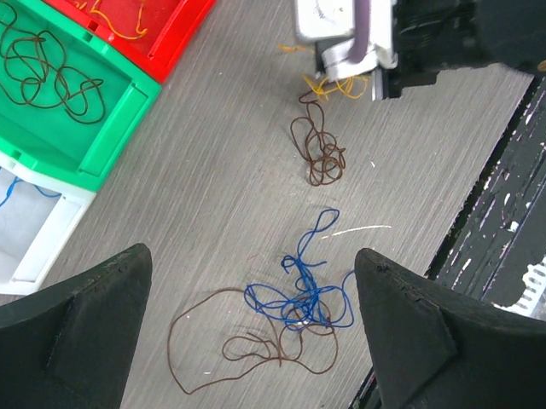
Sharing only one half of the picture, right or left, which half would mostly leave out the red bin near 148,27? Right
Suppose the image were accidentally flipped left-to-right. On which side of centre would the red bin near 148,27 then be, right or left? Right
